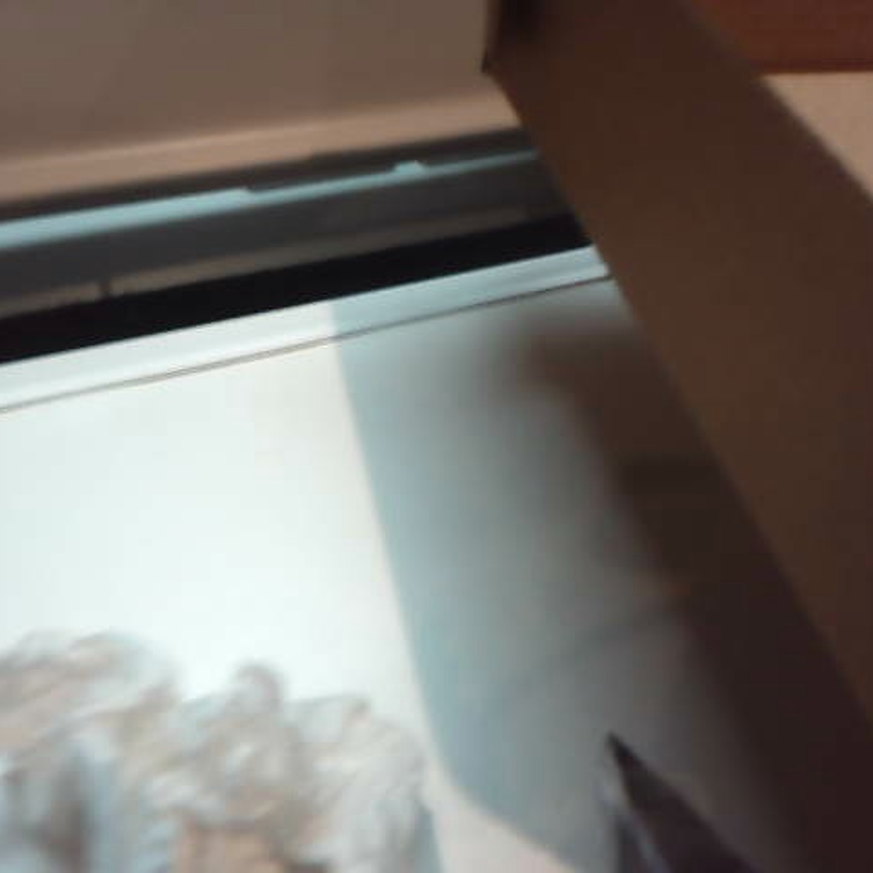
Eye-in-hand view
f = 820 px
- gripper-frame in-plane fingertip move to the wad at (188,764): left by 2.1 centimetres, down by 4.2 centimetres
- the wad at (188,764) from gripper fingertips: 5.9 centimetres
